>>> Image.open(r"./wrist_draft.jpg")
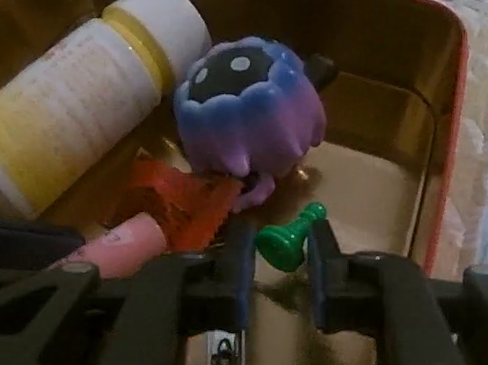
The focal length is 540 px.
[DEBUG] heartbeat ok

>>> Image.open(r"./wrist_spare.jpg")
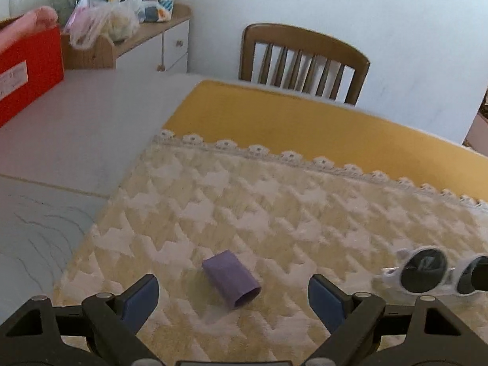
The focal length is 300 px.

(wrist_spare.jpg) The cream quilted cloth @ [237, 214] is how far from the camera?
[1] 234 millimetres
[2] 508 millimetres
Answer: [1] 234 millimetres
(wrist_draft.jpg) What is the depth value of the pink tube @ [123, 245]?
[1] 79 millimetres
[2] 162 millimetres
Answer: [2] 162 millimetres
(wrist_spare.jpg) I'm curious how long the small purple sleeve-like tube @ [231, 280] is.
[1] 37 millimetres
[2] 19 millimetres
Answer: [1] 37 millimetres
